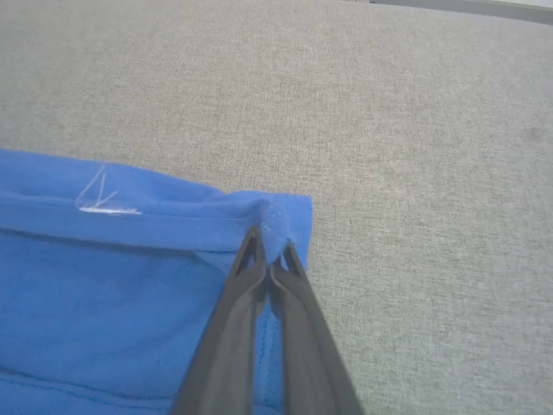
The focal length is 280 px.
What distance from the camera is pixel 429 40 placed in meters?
0.225

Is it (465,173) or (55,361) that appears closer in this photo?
(55,361)

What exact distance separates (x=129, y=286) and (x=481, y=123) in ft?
0.763

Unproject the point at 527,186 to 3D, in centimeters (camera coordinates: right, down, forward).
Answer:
(14.6, -1.2, 17.2)

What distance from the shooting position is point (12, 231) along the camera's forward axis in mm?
139

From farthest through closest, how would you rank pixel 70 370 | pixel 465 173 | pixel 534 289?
pixel 465 173 → pixel 534 289 → pixel 70 370

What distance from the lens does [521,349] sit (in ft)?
0.443

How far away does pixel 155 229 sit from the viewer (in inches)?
5.39

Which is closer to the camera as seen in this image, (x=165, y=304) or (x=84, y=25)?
(x=165, y=304)

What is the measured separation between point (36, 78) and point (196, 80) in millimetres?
121

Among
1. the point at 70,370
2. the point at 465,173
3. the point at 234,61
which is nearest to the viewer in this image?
the point at 70,370

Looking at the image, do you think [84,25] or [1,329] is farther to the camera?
[84,25]

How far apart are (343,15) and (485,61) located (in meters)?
0.114

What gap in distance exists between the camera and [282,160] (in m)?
0.169

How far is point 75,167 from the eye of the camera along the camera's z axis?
0.485ft

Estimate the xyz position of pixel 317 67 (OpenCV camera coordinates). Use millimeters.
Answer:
(29, -100, 205)

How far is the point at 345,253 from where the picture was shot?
5.88 inches

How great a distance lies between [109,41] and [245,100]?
0.130 meters

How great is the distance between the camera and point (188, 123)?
17.5cm

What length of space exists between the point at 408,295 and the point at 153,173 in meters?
0.145

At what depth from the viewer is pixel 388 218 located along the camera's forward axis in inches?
6.26

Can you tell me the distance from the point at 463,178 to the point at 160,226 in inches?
6.80

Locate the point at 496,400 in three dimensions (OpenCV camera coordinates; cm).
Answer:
(9.7, 8.5, 12.7)
